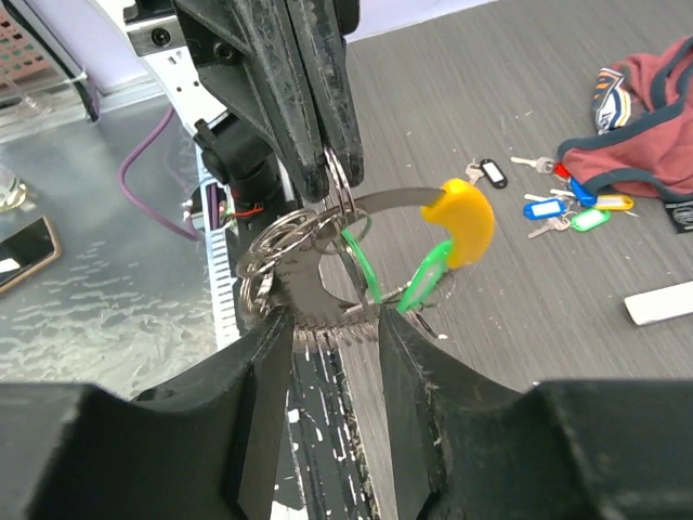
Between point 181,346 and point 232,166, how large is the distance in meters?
0.220

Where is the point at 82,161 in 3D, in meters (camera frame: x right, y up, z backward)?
(-0.407, 0.163, -0.666)

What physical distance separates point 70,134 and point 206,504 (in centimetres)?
80.5

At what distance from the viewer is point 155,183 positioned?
0.624 metres

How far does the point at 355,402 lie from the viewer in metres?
0.451

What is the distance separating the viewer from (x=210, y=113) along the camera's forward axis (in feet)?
1.452

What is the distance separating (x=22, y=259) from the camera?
0.581 metres

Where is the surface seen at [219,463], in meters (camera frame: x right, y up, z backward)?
(-0.018, -0.029, -0.061)

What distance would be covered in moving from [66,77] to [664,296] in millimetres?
871

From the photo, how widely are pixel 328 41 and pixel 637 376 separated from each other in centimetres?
47.2

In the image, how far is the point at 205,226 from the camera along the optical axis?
57.7 cm

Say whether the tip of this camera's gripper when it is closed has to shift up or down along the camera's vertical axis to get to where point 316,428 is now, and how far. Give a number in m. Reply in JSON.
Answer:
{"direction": "down", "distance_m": 0.153}

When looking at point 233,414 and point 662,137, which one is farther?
point 662,137

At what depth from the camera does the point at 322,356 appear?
0.478 meters

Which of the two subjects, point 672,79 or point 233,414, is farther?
point 672,79

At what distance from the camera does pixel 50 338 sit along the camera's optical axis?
0.535 metres

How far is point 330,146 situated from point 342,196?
12 millimetres

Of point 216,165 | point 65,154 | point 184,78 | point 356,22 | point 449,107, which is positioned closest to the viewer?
point 356,22

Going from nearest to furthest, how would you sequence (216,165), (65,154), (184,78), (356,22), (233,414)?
1. (233,414)
2. (356,22)
3. (184,78)
4. (216,165)
5. (65,154)

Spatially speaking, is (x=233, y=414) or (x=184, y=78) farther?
(x=184, y=78)

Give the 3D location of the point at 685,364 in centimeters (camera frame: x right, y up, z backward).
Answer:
(34.4, -9.9, -41.9)

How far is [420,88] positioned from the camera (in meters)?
0.630

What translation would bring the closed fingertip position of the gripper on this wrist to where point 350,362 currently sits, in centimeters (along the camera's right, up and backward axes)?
(1.3, -9.0, -32.1)

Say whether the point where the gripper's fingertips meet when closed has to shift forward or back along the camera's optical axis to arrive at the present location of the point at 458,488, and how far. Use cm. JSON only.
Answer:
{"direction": "back", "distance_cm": 9.0}

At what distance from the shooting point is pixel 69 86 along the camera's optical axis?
0.691m

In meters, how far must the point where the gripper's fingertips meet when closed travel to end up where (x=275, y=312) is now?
0.022

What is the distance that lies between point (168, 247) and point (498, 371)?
17.22 inches
